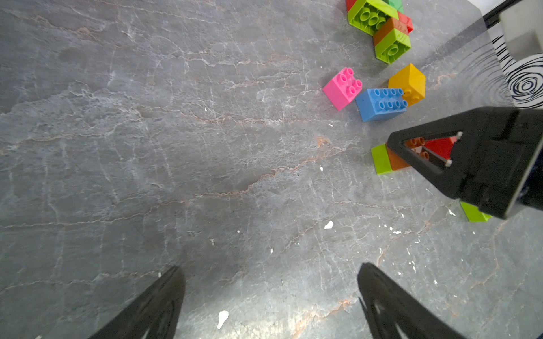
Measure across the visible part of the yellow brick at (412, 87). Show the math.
Actual span ~ 4.8 cm
Opposite edges: (397, 73), (424, 98)
Apparent span = sqrt((424 - 397)**2 + (98 - 73)**2) = 37 px
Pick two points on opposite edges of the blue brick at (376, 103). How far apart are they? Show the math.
Actual span ~ 6.5 cm
Opposite edges: (357, 106), (405, 100)
Apparent span = sqrt((405 - 357)**2 + (106 - 100)**2) = 48 px
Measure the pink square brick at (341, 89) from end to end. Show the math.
Actual span ~ 3.7 cm
Opposite edges: (330, 100), (355, 78)
Apparent span = sqrt((355 - 330)**2 + (100 - 78)**2) = 33 px
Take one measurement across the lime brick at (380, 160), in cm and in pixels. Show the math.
Actual span ~ 3.1 cm
Opposite edges: (377, 146), (384, 173)
Apparent span = sqrt((384 - 377)**2 + (173 - 146)**2) = 28 px
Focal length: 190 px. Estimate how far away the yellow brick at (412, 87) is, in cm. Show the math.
Depth = focal length * actual span / apparent span = 190 * 4.8 / 37 = 24.6 cm
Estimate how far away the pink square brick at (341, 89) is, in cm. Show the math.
Depth = focal length * actual span / apparent span = 190 * 3.7 / 33 = 21.3 cm
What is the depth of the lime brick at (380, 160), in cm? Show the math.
Depth = focal length * actual span / apparent span = 190 * 3.1 / 28 = 21.0 cm
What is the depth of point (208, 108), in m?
0.167
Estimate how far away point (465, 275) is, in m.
0.256
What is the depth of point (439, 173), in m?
0.162
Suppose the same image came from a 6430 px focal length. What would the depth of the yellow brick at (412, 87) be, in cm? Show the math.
Depth = focal length * actual span / apparent span = 6430 * 4.8 / 37 = 834.2 cm
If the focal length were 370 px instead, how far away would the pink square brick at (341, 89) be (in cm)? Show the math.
Depth = focal length * actual span / apparent span = 370 * 3.7 / 33 = 41.5 cm
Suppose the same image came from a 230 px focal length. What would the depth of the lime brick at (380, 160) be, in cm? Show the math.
Depth = focal length * actual span / apparent span = 230 * 3.1 / 28 = 25.5 cm
